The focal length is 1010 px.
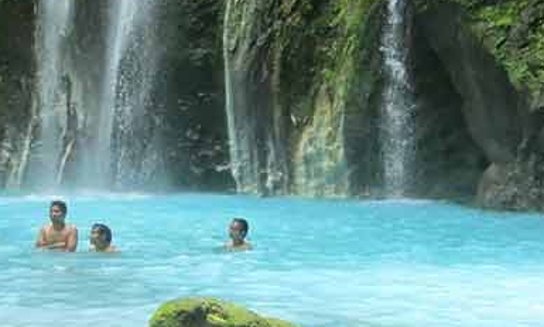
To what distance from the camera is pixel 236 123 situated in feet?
73.7

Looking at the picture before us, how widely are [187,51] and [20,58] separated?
407 centimetres

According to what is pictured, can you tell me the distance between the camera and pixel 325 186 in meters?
21.0

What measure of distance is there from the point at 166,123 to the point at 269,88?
2.96m

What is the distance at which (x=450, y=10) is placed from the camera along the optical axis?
1869 centimetres

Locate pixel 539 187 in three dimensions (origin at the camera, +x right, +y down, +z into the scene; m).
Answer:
(4.69, 0.42, 17.83)

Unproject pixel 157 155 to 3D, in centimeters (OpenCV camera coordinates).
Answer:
(-265, -20, 2354)

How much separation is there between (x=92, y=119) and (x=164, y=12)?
2.99 metres

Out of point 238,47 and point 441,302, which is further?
point 238,47

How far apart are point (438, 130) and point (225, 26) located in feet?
18.0

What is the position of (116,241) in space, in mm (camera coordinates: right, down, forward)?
(-2007, 1002, 13176)

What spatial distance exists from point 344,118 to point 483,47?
3.79 meters

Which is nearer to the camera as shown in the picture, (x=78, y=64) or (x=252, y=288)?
(x=252, y=288)

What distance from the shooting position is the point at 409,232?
14485 millimetres

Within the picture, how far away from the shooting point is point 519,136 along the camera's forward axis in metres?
18.4

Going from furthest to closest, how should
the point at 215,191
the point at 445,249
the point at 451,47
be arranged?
the point at 215,191, the point at 451,47, the point at 445,249

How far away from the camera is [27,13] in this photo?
23896 mm

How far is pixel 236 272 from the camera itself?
35.1ft

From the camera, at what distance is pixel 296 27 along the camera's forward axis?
21.9 meters

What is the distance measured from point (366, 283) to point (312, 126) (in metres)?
11.8

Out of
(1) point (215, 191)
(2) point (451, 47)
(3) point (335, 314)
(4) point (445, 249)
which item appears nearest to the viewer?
(3) point (335, 314)

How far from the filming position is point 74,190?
886 inches

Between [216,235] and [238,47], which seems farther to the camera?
[238,47]
